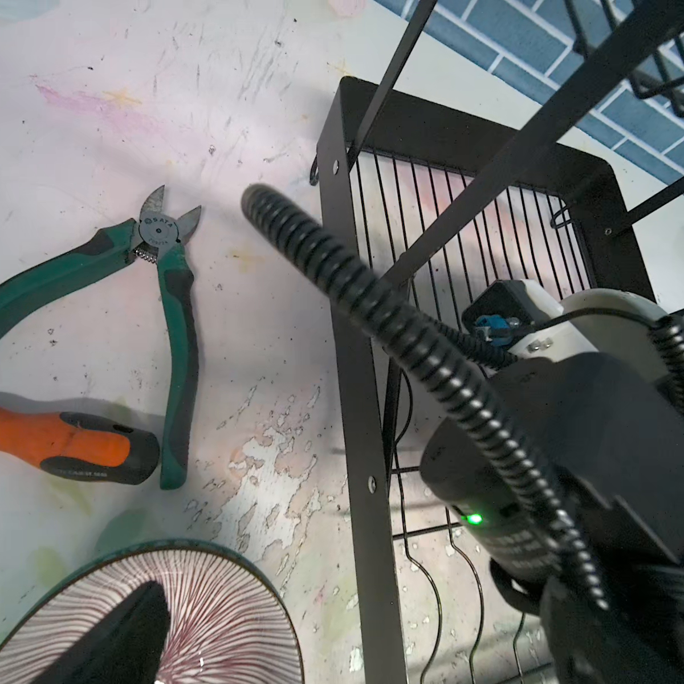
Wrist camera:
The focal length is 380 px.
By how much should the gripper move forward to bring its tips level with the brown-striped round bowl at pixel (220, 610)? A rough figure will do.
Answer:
About 6 cm along the axis.
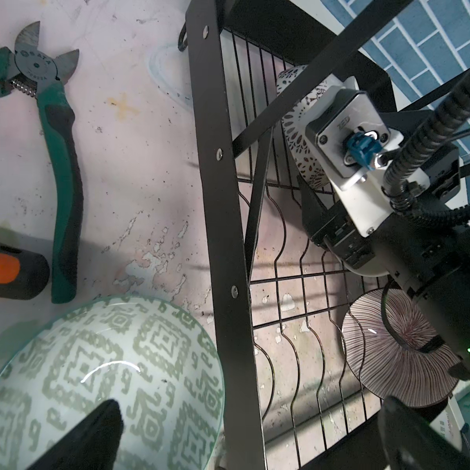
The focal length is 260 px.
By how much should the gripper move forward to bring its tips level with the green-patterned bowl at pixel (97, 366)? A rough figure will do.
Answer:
About 7 cm along the axis.
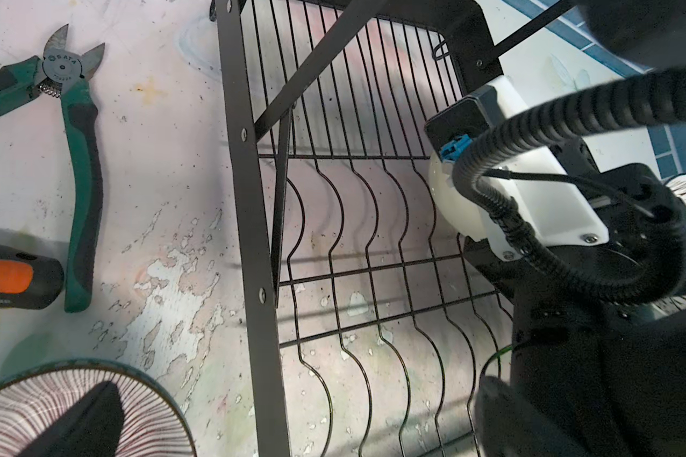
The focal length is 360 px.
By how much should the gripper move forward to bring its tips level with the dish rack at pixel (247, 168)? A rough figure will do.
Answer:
About 15 cm along the axis.
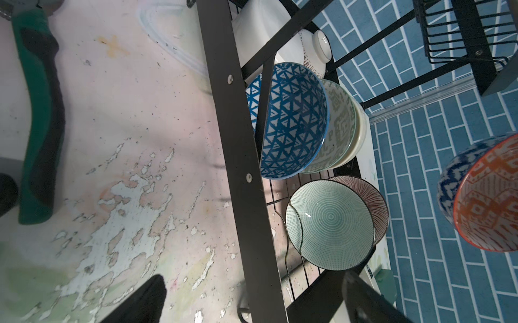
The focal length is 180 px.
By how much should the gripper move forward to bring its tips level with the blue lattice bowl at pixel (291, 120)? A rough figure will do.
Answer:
About 16 cm along the axis.
